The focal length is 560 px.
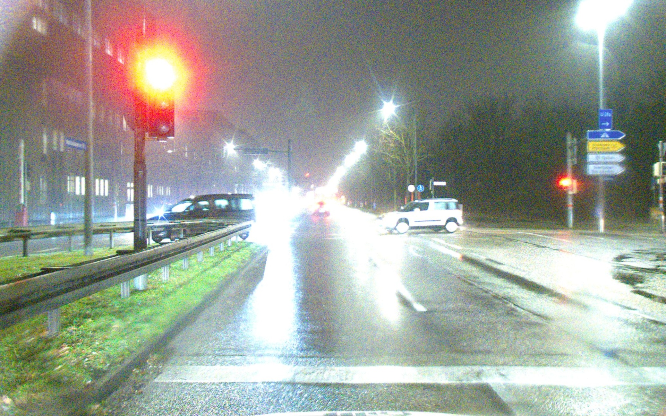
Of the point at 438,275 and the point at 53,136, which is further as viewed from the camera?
the point at 53,136

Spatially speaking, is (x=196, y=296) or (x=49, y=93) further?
(x=49, y=93)

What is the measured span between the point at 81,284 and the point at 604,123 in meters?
25.8

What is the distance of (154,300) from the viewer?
24.7 feet

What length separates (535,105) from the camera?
55.7 m

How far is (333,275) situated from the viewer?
12.1m

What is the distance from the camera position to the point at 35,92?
153 ft

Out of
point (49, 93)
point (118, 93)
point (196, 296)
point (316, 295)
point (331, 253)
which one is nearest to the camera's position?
point (196, 296)

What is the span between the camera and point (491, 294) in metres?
9.70

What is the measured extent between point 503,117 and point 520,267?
5888 cm

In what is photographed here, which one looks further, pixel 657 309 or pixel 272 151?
pixel 272 151

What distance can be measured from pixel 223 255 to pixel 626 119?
20.9 meters

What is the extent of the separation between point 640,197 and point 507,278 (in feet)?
142

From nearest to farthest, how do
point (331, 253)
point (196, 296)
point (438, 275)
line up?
1. point (196, 296)
2. point (438, 275)
3. point (331, 253)

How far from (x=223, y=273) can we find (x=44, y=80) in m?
46.2

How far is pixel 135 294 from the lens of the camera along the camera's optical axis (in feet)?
26.6

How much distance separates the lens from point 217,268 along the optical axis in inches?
440

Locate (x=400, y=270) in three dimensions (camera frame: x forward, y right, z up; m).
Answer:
(13.06, 1.44, -1.48)

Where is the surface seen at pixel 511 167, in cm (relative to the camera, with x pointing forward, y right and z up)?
(6247, 1929, 391)

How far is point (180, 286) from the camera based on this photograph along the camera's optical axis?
8972 millimetres

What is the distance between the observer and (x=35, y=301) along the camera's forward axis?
443cm

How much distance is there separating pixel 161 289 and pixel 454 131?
69.7m

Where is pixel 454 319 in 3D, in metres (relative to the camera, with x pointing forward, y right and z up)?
(7.66, 1.59, -1.49)
